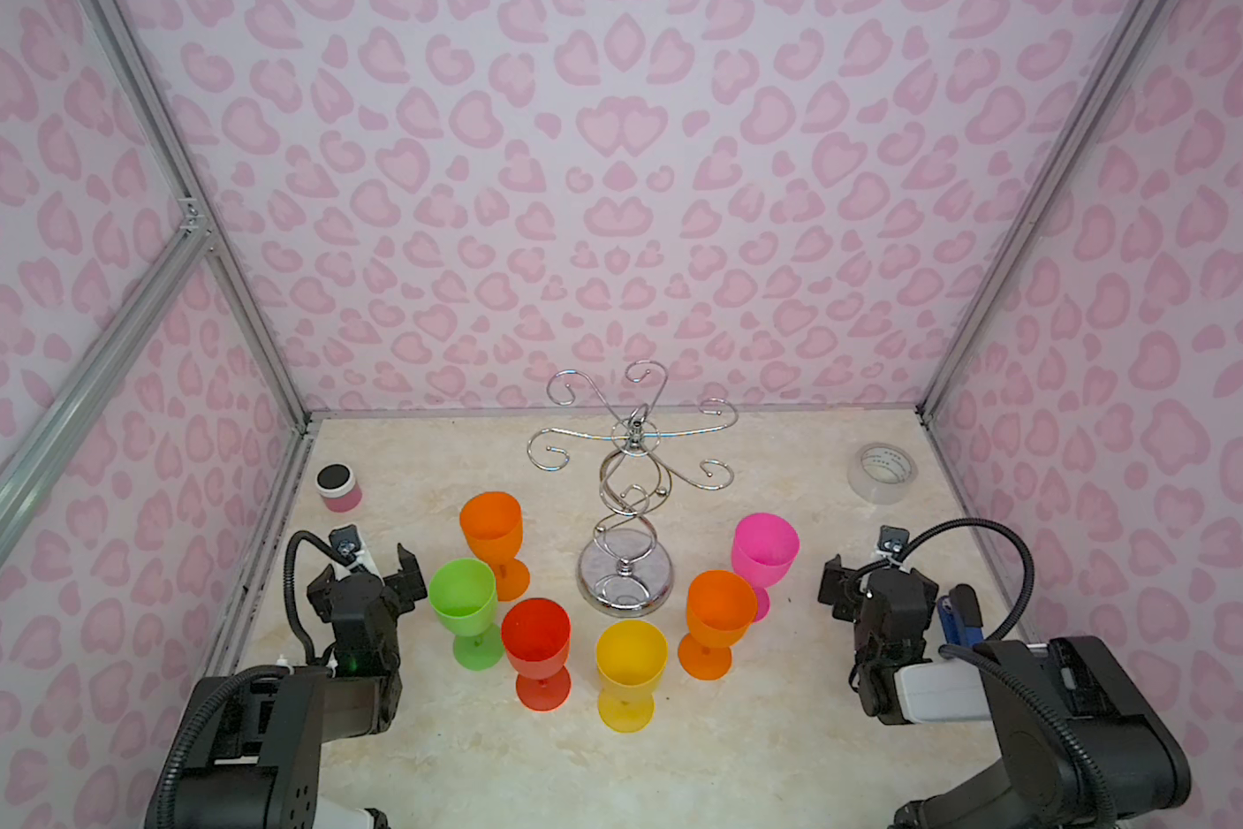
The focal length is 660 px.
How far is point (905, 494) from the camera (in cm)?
110.2
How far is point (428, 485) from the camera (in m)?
1.126
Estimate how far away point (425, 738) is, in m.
0.866
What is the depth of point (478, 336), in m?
1.140
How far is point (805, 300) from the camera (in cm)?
109.4
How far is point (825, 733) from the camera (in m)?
0.861
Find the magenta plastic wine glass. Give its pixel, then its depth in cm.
(763, 546), 89.4 cm
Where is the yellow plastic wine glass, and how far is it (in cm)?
(632, 655), 81.4 cm
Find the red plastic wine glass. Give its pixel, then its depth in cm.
(535, 634), 80.0 cm
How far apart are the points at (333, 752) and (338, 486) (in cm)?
39.9
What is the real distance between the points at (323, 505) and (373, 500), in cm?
7.9
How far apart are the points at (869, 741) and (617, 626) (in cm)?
37.9
